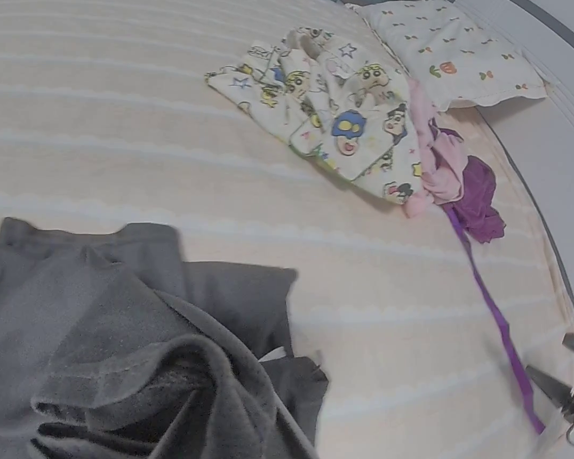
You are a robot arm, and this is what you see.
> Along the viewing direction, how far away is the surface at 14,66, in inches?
8.4in, roughly.
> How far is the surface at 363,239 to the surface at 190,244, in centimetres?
Around 18.5cm.
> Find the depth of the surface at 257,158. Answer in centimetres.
Looks like 29.5cm.
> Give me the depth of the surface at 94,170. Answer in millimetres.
Close to 204mm.
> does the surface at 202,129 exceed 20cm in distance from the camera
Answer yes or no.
Yes
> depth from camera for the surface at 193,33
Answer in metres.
Maybe 0.392m.
